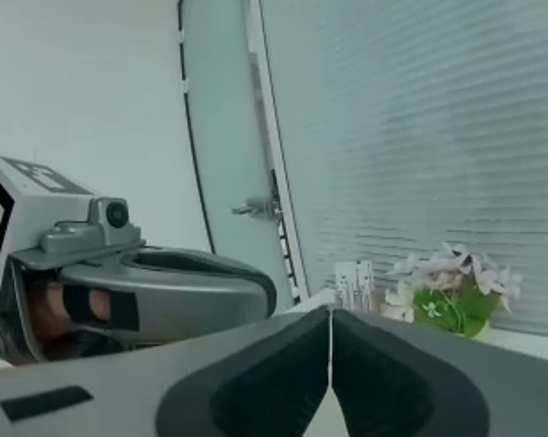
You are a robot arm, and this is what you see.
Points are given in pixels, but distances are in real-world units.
[INFO] distance between the spot at pixel (377, 343) and the spot at pixel (113, 82): 182.3 cm.
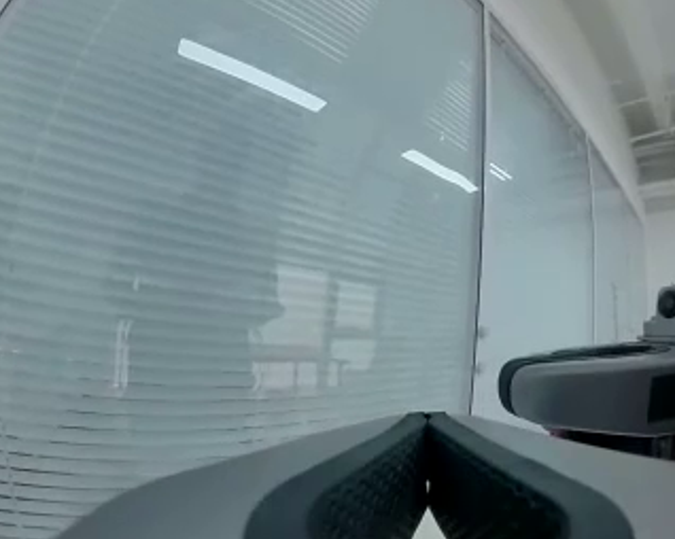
[INFO] distance between the spot at pixel (482, 395) and the spot at pixel (497, 329): 19.0 cm.
